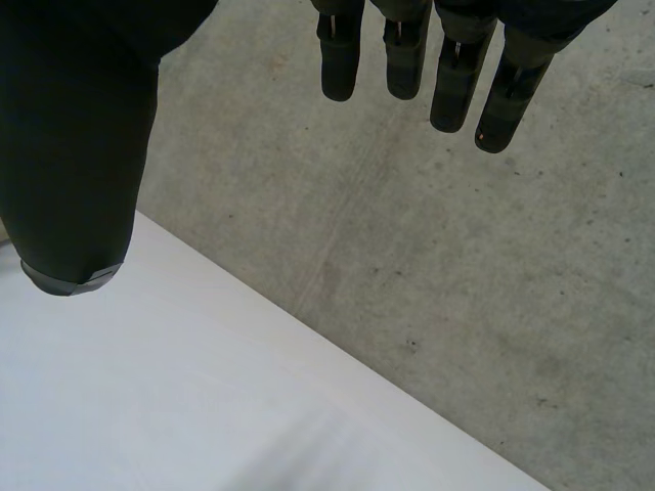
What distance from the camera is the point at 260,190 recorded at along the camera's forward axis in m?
0.778

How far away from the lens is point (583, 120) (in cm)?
57.2

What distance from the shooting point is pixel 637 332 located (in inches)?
21.56

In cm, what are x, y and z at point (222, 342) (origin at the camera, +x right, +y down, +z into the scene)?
(-13.6, 13.5, 54.2)

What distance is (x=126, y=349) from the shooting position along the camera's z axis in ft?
1.427

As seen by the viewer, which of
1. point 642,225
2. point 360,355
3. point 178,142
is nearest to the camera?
point 642,225

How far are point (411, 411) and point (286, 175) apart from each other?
45.8cm

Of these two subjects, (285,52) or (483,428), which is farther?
(285,52)

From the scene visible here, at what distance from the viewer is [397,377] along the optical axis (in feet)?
2.217

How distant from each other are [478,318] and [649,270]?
23.3 centimetres

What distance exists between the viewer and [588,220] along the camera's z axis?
57.0 cm

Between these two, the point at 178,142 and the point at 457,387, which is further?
the point at 178,142

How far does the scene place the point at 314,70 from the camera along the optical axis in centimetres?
73.4

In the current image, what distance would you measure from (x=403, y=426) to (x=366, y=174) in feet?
1.311

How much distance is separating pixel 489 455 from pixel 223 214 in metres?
0.623

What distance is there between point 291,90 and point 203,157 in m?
0.230

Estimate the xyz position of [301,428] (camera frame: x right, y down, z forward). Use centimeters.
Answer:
(-2.5, 20.6, 44.6)

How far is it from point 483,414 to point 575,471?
13.8cm

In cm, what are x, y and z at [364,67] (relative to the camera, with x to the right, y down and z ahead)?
(7.1, -30.4, 69.7)

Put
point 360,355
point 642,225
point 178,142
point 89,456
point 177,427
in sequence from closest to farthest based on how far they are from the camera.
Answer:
point 89,456
point 177,427
point 642,225
point 360,355
point 178,142

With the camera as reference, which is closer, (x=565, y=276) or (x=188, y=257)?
(x=565, y=276)

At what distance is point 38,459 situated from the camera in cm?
27.8

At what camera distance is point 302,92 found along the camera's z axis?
2.441ft
